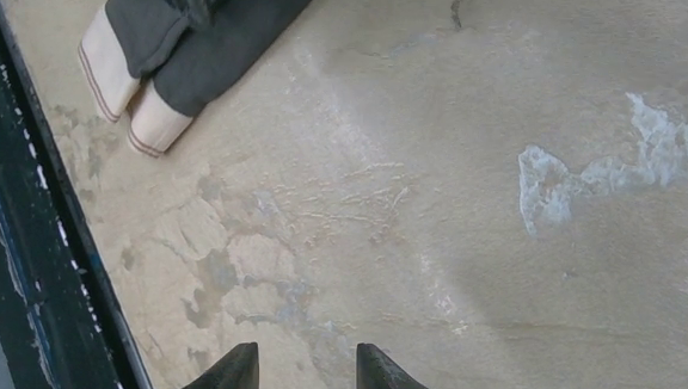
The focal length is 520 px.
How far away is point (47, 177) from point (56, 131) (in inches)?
1.30

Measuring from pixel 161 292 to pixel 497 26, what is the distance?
0.739ft

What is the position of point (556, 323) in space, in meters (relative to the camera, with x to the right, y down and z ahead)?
(0.078, 0.048, 0.194)

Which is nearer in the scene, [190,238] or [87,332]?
[190,238]

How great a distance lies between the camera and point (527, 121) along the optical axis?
0.20 metres

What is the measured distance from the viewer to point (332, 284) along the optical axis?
241 millimetres

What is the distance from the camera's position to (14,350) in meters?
0.36

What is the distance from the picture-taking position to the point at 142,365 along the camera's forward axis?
1.004 ft

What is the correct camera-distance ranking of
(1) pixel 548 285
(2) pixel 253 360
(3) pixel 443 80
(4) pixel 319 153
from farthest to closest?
1. (4) pixel 319 153
2. (3) pixel 443 80
3. (1) pixel 548 285
4. (2) pixel 253 360

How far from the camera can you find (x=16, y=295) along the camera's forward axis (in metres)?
0.36

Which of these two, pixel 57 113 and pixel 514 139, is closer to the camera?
pixel 514 139

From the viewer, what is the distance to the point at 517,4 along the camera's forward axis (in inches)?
7.99

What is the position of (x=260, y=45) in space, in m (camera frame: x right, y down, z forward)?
(-0.040, -0.071, 0.252)

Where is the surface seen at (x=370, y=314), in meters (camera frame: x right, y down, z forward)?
(0.012, 0.054, 0.231)

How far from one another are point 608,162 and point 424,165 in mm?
67

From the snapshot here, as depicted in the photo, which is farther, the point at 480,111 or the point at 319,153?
the point at 319,153

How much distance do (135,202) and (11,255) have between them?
13.6 cm

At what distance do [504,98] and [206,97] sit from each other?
148mm

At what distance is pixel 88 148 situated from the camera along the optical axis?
13.00 inches

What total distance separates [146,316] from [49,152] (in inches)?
6.02

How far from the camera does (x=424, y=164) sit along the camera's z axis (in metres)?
0.22

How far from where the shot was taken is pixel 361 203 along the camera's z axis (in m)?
0.23

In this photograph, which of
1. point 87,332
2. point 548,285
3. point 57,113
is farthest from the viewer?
point 57,113
